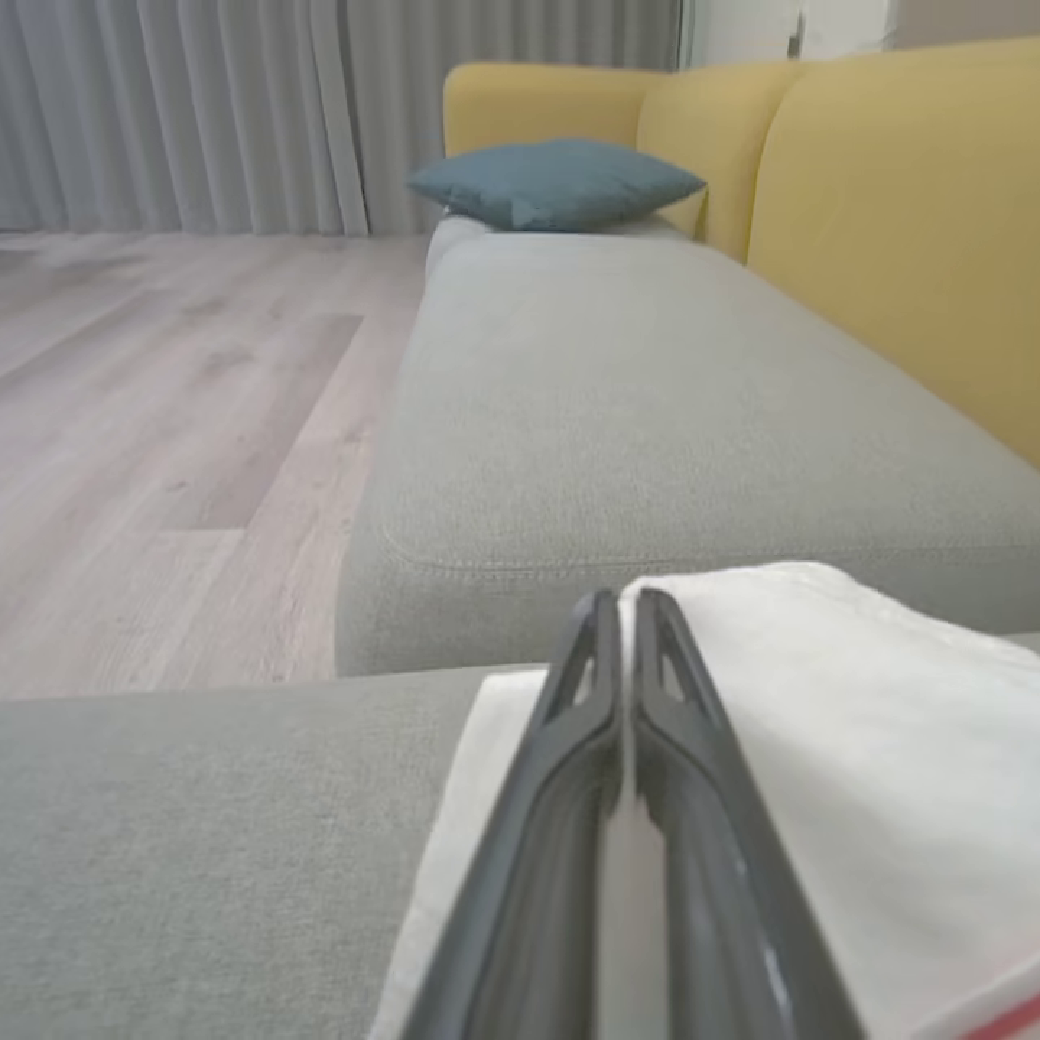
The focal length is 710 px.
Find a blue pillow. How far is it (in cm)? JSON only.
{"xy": [556, 185], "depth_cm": 138.3}
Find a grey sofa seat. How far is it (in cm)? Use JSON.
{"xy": [646, 423], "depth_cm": 55.3}
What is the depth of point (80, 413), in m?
1.39
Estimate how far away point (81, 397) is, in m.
1.47
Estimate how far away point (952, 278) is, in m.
0.76
